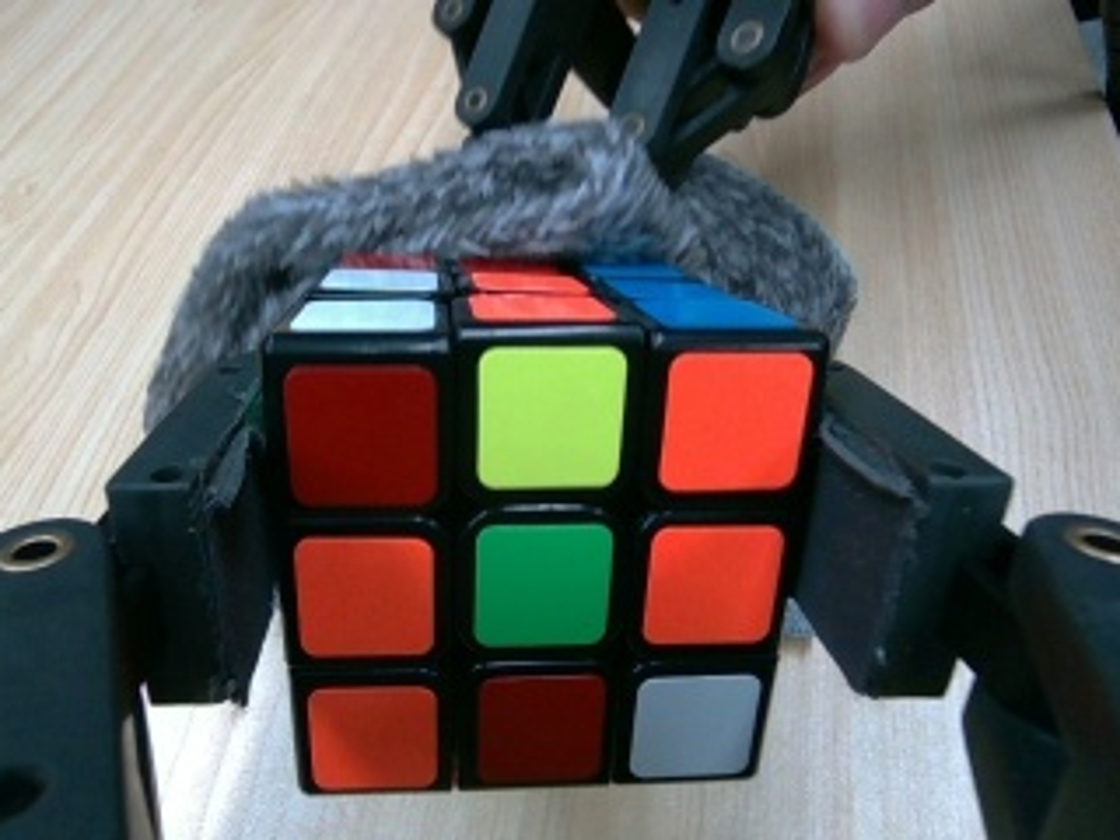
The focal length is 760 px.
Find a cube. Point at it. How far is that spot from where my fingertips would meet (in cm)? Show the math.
Where the fingertips would meet: pixel (540, 433), depth ≈ 11.2 cm
Cube: pixel (544, 540), depth ≈ 8.1 cm
Ahead = object depth - fingertip depth = 8.1 - 11.2 = -3.1 cm
Right of the fingertips ≈ -0.2 cm
Down from the fingertips ≈ 1.1 cm
Straight-line distance = √(ahead² + right² + down²) = √((-3.1)² + (-0.2)² + 1.1²) = 3.3 cm
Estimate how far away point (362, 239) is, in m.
0.125
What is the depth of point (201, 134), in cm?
34.3
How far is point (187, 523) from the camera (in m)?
0.070
